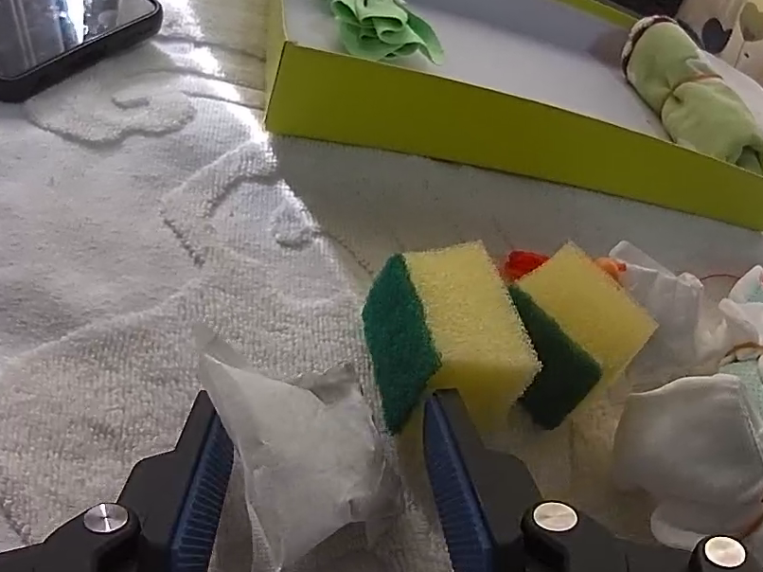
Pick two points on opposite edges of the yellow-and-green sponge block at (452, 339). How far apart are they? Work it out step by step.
Actual size ~ 3.7 cm
Opposite edges: (371, 359), (522, 323)
Size in pixels = sqrt((522 - 371)**2 + (359 - 323)**2) = 155 px
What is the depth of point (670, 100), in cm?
27.3
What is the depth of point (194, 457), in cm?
9.3
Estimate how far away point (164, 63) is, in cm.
20.9
